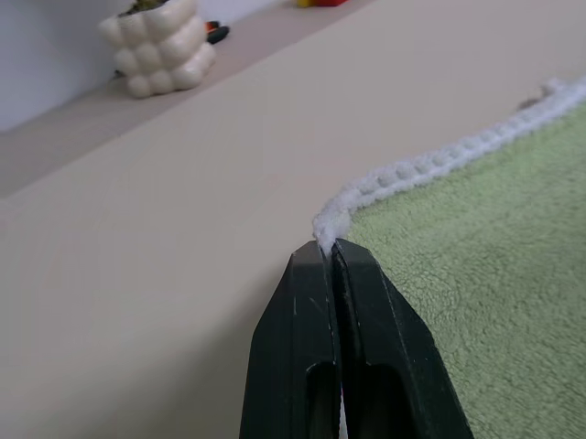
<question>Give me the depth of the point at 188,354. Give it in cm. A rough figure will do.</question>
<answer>The camera is 14 cm from the point at 188,354.</answer>
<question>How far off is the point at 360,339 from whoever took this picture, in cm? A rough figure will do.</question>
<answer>It's 6 cm away.</answer>
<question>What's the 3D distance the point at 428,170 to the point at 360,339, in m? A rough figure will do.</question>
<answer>Roughly 0.08 m.</answer>
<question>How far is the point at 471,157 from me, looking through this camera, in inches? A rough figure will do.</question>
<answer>Maybe 5 in.</answer>
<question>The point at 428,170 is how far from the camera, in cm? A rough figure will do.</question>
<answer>Estimated at 13 cm.</answer>
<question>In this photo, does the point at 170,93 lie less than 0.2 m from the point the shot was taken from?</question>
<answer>No</answer>
